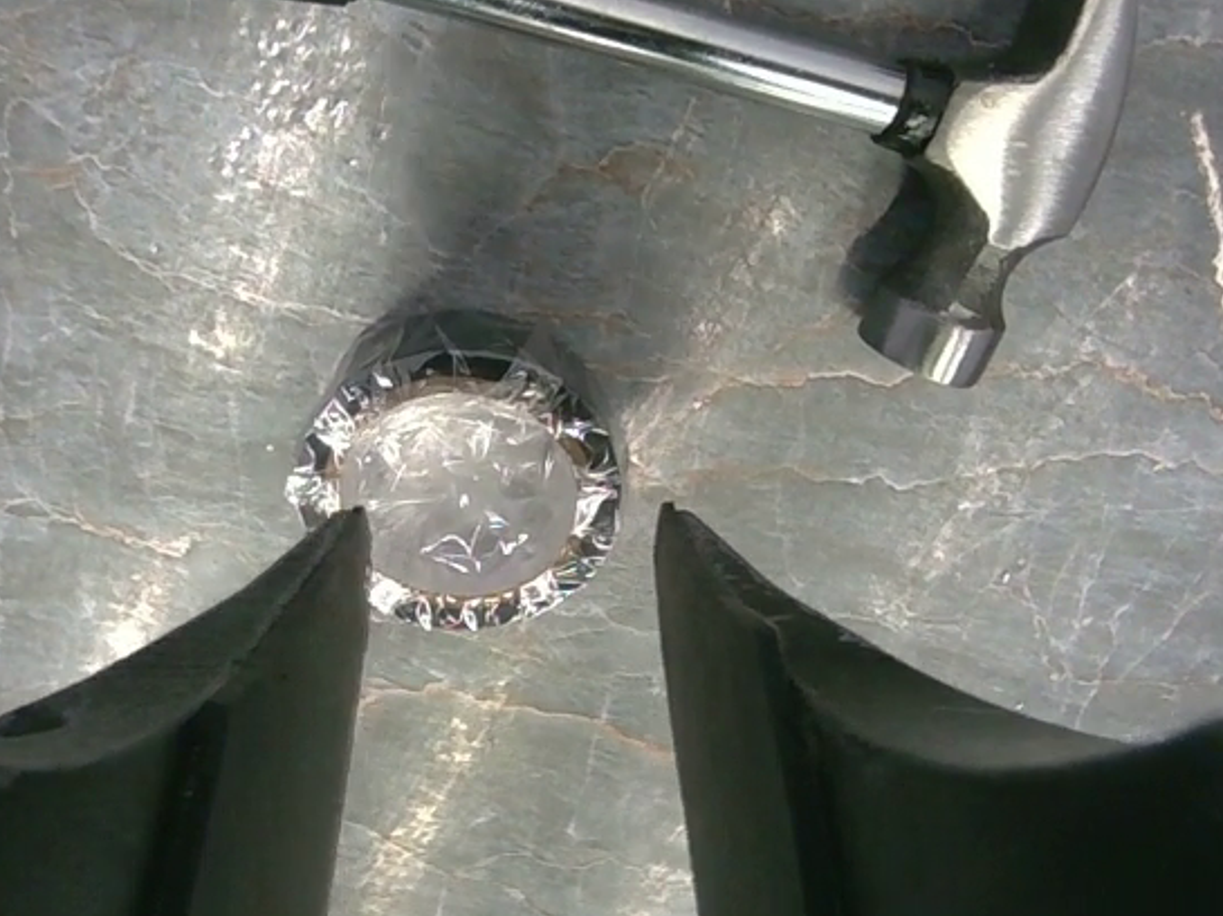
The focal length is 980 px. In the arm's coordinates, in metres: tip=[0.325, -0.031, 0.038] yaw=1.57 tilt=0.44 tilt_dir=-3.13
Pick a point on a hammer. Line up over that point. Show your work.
Hammer: at (1001, 124)
Spot straight below the gripper: (512, 505)
Error right in the image: about 0.066 m
Error up in the image: about 0.061 m
Image right, in the arm's axes = (cos(yaw), sin(yaw)) = (cos(1.57), sin(1.57)) = (0.001, 1.000)
Image up, in the arm's axes = (-sin(yaw), cos(yaw)) = (-1.000, 0.001)
Move = error right * image right + error up * image up = 0.066 * (0.001, 1.000) + 0.061 * (-1.000, 0.001) = (-0.061, 0.066) m
Goal = tip + move = (0.325, -0.031) + (-0.061, 0.066) = (0.264, 0.035) m
Distance to move = sqrt((-0.061)^2 + 0.066^2) = 0.090 m
Lined up already (within 0.02 m)? 0.090 >= 0.02, so no
